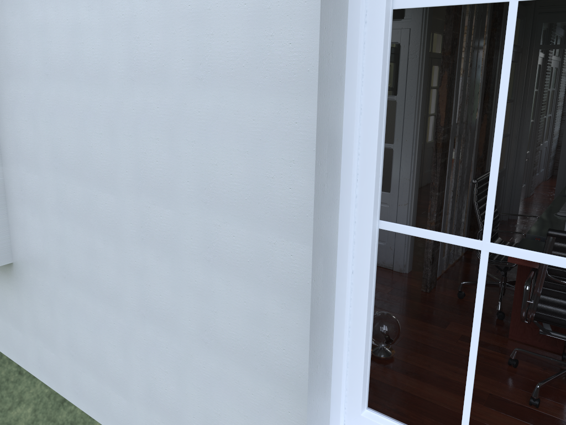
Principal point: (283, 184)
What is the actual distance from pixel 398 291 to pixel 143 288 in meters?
2.62

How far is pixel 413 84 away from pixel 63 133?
2.93 metres

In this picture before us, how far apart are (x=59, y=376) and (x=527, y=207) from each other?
6.37 meters

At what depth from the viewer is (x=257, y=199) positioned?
5.43 feet

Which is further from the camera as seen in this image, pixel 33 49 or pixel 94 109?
pixel 33 49

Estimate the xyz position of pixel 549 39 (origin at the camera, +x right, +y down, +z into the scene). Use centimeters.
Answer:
(319, -174, 584)

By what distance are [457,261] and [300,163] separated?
3.84 m

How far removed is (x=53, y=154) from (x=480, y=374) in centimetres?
276

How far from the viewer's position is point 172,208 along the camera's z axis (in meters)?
1.93

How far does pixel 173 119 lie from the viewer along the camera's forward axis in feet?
6.02

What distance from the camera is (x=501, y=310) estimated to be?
3703mm

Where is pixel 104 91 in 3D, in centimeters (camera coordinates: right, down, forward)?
(-75, -40, 206)

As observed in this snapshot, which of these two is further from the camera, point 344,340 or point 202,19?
point 202,19

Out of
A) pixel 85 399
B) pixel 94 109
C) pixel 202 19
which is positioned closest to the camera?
pixel 202 19

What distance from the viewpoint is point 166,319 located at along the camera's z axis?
6.80ft

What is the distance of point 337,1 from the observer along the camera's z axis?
1.15m

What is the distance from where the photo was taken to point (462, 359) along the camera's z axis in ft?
10.4

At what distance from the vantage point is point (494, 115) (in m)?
5.07

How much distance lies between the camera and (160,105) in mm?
1866

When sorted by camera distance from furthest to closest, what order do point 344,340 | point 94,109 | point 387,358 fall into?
point 387,358, point 94,109, point 344,340

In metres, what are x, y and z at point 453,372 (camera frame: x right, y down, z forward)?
(1.06, 1.16, 3.04)

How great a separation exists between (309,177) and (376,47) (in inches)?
18.5

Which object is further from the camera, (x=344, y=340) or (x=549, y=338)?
(x=549, y=338)
